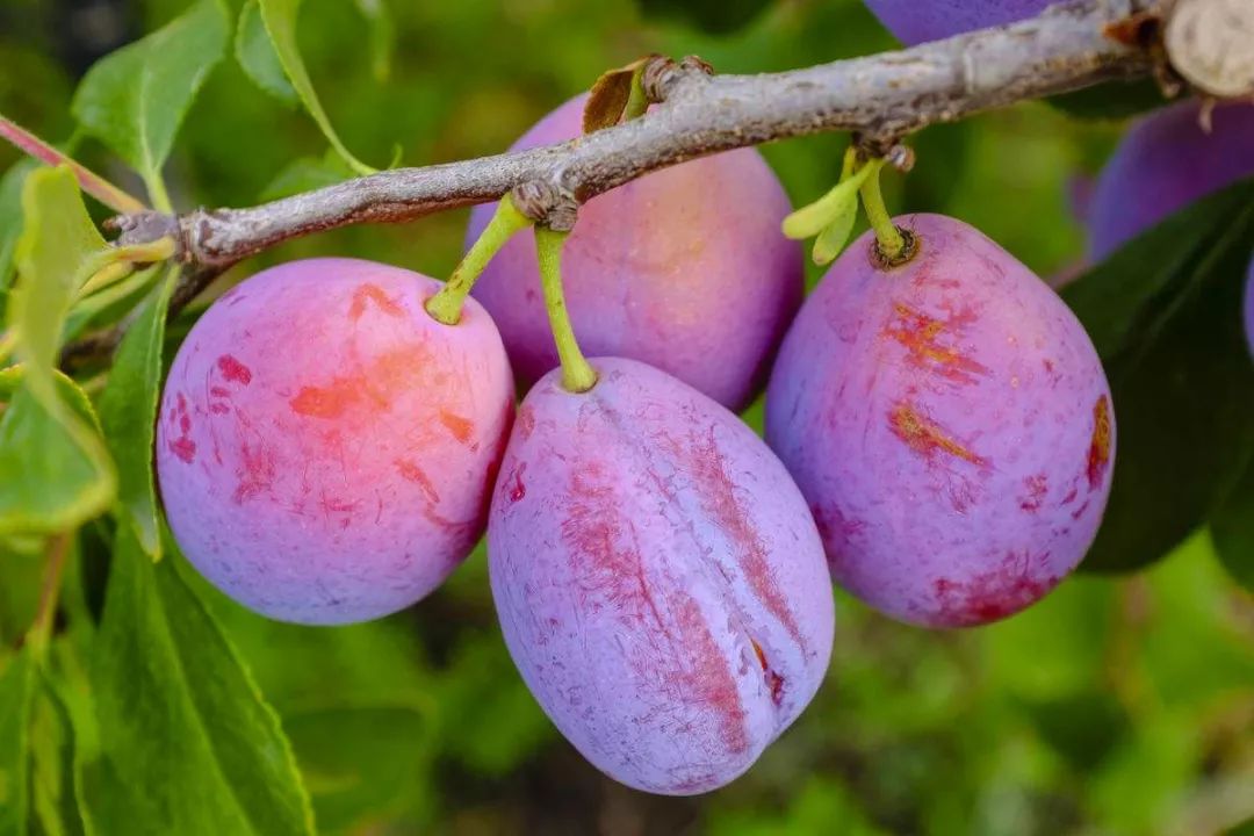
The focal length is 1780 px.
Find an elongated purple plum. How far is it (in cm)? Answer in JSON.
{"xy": [657, 577], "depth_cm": 20.1}
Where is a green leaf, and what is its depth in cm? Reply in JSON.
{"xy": [138, 413], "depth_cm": 21.5}
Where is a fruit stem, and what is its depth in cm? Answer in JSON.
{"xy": [559, 312], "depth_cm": 20.7}
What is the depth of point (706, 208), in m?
0.23
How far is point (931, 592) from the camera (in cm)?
22.1
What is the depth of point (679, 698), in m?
0.20
